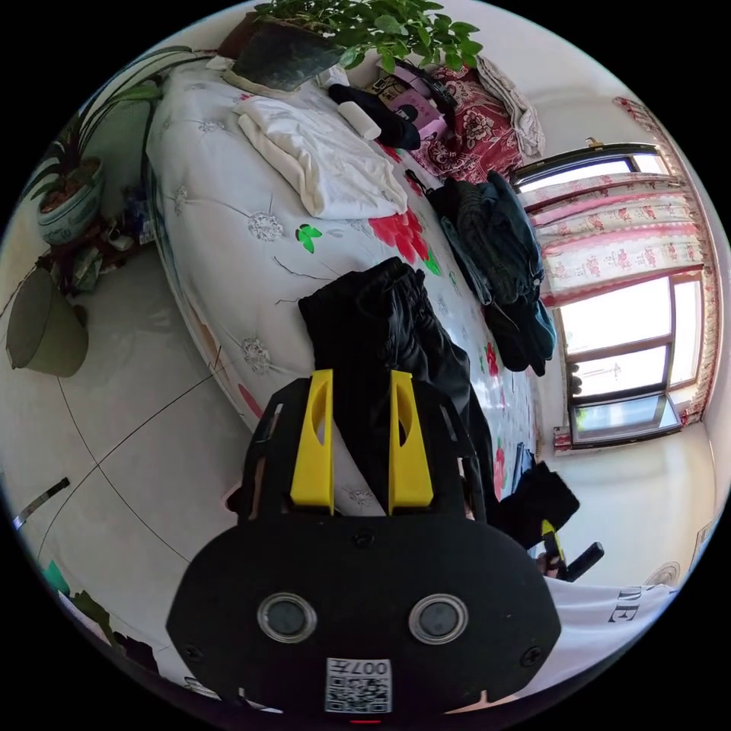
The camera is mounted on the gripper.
1. Where along the depth axis is the point at (269, 263), counting from the camera, in centimetres? Tell me briefly.
That's 14.7 centimeters.
2. Under 20 centimeters from the camera, the point at (271, 343)?
Yes
3. Is the point at (274, 279) or is the point at (509, 260) the farther one from the camera? Tell me briefly.
The point at (509, 260) sits farther back.
4. I'm trying to tell which is farther from the camera, the point at (520, 445) or the flowered bed at (228, 220). Tell me briefly.
Looks like the point at (520, 445).
5. How far is the point at (288, 461) from me, looking through this camera, in centimetres? Tell me briefly.
Estimated at 7.0 centimeters.
